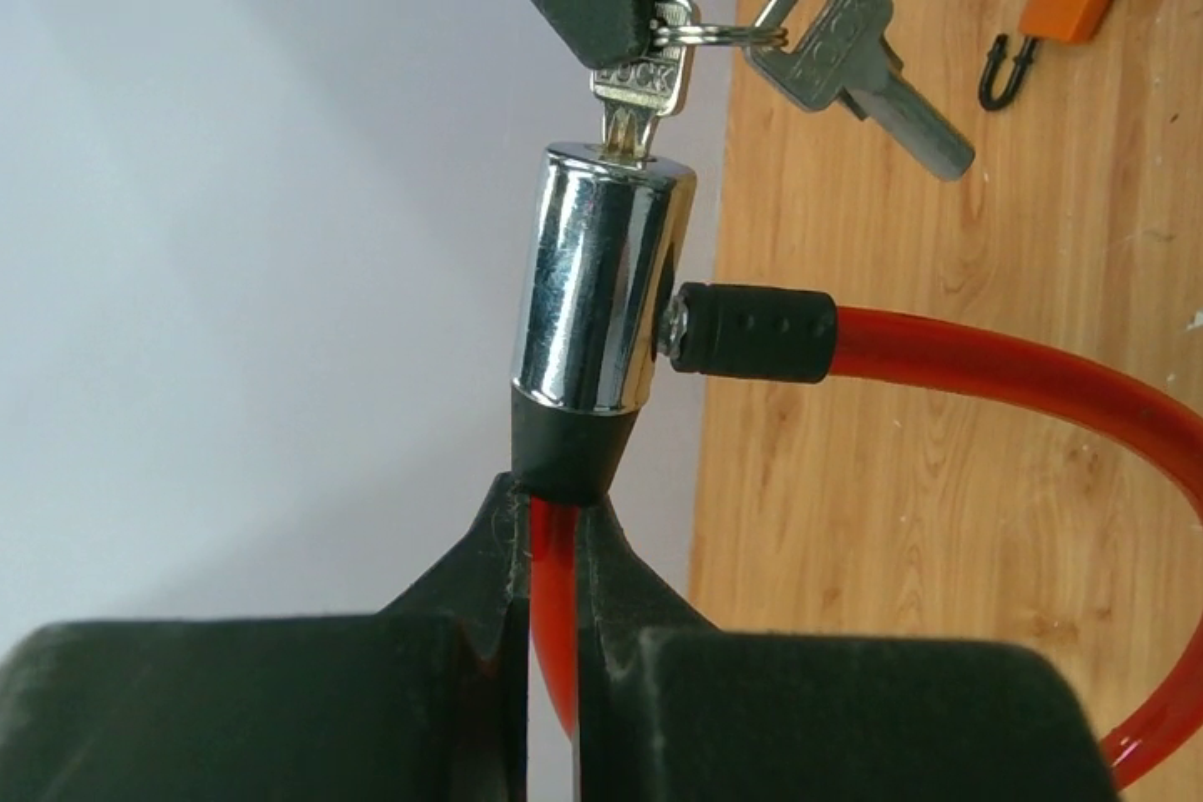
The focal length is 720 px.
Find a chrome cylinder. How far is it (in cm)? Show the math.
Position in the image: (614, 204)
Opposite edges: (578, 411), (621, 161)
Size in pixels = √((621 − 578)² + (411 − 161)²) = 254 px
True size ≈ 4.0 cm
Depth = focal length × true size / size in pixels = 720 × 4.0 / 254 = 11.3 cm
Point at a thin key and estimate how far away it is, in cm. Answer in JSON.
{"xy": [639, 87], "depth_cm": 10.6}
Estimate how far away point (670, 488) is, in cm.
77.4
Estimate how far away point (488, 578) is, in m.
0.092
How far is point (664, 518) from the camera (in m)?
0.773
